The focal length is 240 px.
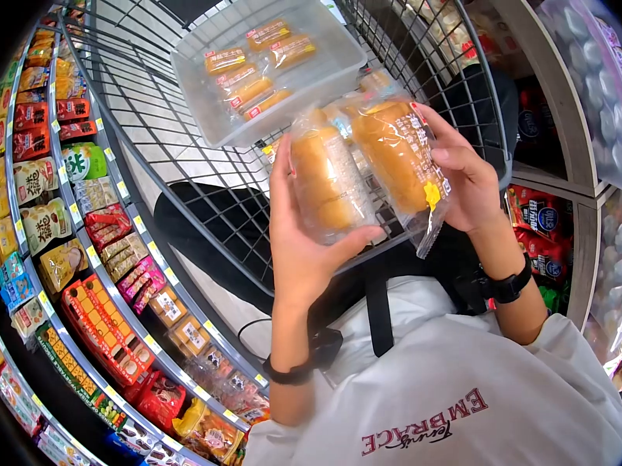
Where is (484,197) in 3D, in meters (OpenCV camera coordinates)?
(0.150, -0.034, 0.167)

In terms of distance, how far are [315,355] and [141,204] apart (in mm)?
1098

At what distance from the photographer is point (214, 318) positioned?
113.4 centimetres

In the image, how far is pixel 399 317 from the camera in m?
0.307

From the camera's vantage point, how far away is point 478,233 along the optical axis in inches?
8.33

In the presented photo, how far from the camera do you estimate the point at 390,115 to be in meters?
0.153

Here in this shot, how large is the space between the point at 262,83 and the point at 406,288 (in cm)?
45.3

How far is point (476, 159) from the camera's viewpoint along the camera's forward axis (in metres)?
0.156

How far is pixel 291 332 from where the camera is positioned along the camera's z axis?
233mm

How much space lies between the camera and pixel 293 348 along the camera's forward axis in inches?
9.50

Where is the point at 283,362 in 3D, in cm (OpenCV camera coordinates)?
(-3.4, 14.7, 24.6)

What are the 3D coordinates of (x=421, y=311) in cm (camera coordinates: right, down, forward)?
(15.7, 11.2, 30.4)

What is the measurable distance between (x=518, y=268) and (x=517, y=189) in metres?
0.382

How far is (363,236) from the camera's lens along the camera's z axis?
196 millimetres

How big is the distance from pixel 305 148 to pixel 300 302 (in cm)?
13.8

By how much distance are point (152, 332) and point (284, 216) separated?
238.3 centimetres

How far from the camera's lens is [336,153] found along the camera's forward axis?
174 mm
